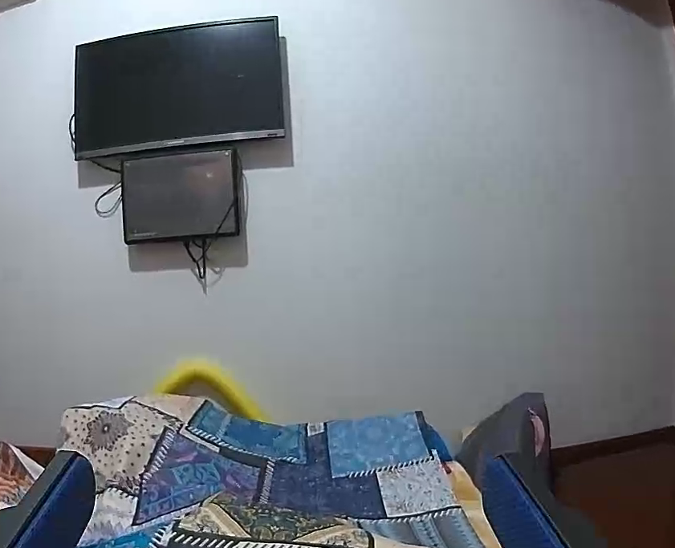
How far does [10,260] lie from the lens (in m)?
1.556

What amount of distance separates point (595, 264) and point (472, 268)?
539mm

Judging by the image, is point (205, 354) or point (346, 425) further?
point (205, 354)

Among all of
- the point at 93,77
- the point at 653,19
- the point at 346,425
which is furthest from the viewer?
the point at 653,19

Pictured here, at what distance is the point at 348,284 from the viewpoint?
166.9 cm

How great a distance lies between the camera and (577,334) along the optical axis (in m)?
1.766

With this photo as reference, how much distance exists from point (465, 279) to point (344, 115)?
0.696m

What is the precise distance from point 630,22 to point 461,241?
52.73 inches

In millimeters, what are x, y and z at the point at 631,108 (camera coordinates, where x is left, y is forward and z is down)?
(-1230, 1724, -709)

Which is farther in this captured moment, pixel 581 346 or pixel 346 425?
pixel 581 346

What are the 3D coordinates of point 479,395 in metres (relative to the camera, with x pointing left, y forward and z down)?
(-0.531, 1.742, 0.434)

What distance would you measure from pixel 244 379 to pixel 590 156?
155.2 centimetres

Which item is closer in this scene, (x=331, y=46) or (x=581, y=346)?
(x=331, y=46)

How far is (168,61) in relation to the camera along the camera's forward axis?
1495 millimetres

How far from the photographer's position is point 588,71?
169.7 centimetres

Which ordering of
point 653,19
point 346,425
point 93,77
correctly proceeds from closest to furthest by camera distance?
point 346,425
point 93,77
point 653,19

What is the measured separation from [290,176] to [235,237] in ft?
0.894

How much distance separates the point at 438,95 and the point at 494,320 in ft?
2.682

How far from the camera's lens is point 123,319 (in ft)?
5.292

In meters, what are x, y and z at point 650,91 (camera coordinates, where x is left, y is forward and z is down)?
(-1.362, 1.728, -0.814)

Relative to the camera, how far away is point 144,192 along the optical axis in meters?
1.516

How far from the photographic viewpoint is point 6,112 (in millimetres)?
1517

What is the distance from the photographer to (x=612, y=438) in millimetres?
1829
